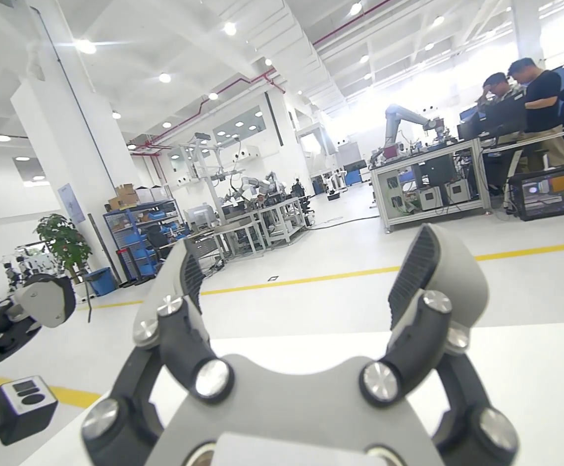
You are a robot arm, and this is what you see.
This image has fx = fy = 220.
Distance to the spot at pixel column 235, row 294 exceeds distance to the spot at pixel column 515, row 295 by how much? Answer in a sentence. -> The depth gap between the spot at pixel column 515, row 295 and the farther spot at pixel column 235, row 294 is 5.0 ft.
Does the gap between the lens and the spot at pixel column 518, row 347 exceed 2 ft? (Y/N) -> N
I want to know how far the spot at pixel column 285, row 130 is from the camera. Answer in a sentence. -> The distance between the lens and the spot at pixel column 285, row 130 is 23.9 ft.
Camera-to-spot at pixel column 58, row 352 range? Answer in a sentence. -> From the viewpoint of this photo, the spot at pixel column 58, row 352 is 9.4 ft away.
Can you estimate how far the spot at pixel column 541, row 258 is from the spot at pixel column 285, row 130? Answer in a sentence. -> The direct distance between the spot at pixel column 285, row 130 and the spot at pixel column 541, row 258 works out to 23.2 ft.
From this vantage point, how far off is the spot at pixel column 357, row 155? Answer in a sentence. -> The spot at pixel column 357, row 155 sits 22.5 ft from the camera.
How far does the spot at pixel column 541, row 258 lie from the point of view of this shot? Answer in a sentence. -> The spot at pixel column 541, row 258 is at a depth of 4.8 ft.
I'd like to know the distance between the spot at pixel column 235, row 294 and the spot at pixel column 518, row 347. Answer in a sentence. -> The actual distance between the spot at pixel column 235, row 294 and the spot at pixel column 518, row 347 is close to 8.8 ft.
